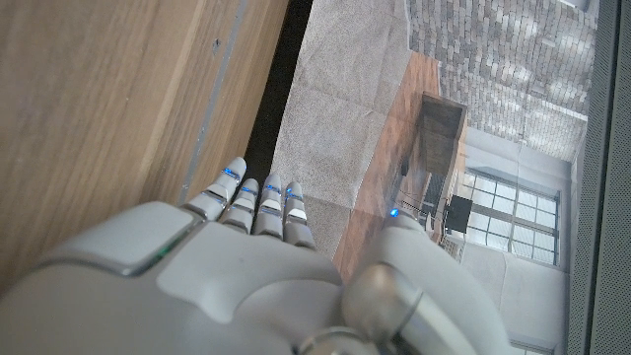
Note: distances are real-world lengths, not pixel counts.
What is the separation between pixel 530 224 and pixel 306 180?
0.574 metres

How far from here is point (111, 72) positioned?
0.402ft

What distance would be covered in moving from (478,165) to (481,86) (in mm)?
189

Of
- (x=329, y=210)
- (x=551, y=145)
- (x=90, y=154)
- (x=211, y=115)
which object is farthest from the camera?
(x=551, y=145)

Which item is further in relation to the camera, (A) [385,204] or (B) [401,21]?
(B) [401,21]

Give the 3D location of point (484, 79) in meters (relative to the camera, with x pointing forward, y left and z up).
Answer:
(0.559, -0.443, 0.245)

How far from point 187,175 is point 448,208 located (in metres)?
0.544

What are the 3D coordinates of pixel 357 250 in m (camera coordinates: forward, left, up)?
(0.483, -0.102, -0.139)

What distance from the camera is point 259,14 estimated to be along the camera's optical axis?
0.341m

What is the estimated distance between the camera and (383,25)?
52.8 centimetres

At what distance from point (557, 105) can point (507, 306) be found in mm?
505

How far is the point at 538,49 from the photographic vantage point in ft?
1.933

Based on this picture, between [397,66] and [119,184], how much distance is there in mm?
570

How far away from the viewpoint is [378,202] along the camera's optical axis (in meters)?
0.497

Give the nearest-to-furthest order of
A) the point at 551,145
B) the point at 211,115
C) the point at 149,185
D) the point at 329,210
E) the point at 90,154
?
the point at 90,154 → the point at 149,185 → the point at 211,115 → the point at 329,210 → the point at 551,145

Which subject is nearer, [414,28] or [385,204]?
[385,204]

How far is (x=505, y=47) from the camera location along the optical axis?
0.574 m

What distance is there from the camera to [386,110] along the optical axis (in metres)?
0.515

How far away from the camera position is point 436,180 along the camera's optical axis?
1.706ft

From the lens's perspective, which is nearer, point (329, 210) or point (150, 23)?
point (150, 23)

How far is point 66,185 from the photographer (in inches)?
4.51

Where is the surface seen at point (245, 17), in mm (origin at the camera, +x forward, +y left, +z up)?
(287, 87, 201)

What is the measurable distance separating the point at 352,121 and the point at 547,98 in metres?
0.546
